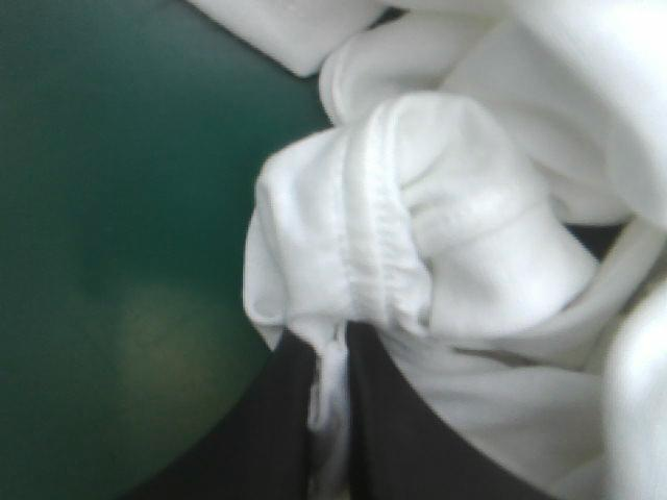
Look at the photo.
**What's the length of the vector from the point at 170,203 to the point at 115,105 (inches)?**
0.8 in or so.

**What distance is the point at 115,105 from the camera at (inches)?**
Looks like 3.9 in.

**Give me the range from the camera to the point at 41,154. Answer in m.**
I'd say 0.101 m.

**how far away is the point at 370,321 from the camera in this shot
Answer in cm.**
Around 9.1 cm.

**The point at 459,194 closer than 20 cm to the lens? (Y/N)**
Y

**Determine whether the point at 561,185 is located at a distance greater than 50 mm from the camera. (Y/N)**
Y

